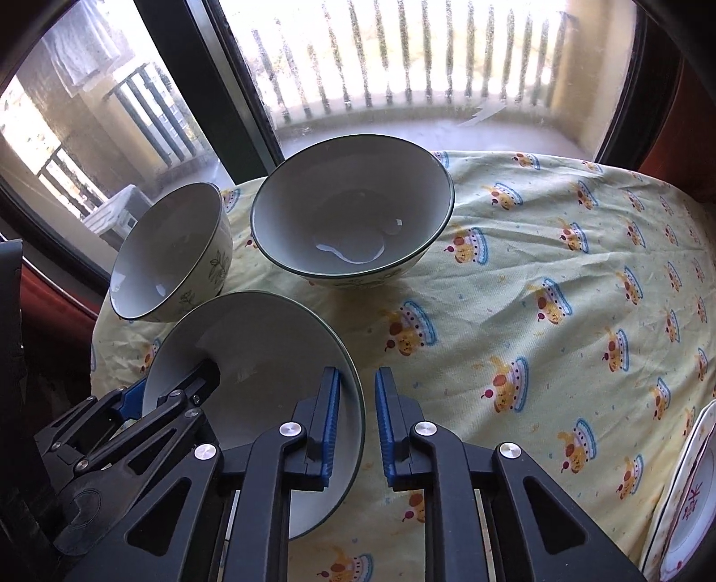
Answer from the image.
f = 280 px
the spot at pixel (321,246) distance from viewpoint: 19cm
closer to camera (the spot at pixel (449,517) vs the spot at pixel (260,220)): the spot at pixel (449,517)
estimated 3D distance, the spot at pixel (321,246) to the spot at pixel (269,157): 33cm
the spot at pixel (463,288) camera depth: 19cm
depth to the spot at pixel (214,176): 151cm
